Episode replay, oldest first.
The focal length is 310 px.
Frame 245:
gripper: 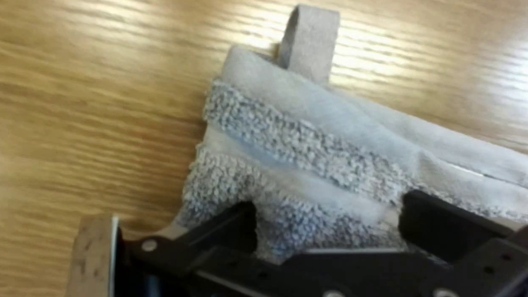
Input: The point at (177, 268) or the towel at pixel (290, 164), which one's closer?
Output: the point at (177, 268)
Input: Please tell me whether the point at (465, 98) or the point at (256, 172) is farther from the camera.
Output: the point at (465, 98)
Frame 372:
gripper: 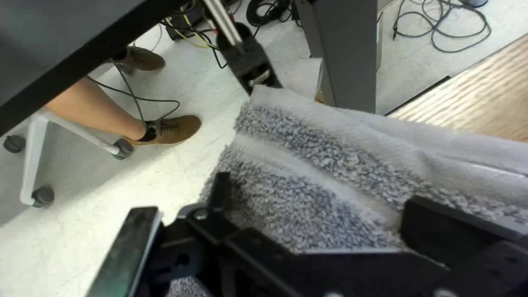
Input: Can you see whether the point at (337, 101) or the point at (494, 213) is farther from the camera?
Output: the point at (337, 101)
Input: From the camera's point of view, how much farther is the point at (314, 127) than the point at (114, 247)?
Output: about 59 millimeters
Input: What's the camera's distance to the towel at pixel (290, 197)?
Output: about 142 millimeters
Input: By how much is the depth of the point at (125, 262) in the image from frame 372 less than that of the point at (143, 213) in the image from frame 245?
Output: 59 millimeters
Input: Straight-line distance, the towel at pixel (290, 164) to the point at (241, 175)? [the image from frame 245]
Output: about 21 millimeters
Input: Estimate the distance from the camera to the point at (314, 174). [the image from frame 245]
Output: about 133 millimeters
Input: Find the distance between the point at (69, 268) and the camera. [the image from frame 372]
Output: about 1081 millimeters
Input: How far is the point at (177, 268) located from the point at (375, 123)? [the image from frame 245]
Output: about 104 millimeters
